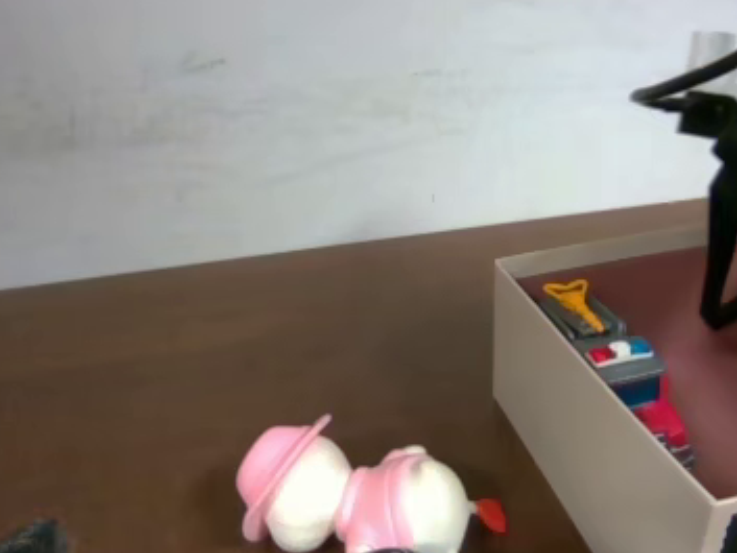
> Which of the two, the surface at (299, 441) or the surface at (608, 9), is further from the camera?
surface at (608, 9)
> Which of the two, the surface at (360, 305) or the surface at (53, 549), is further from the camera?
surface at (360, 305)
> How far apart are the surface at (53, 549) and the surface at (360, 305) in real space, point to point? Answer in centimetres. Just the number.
44.0
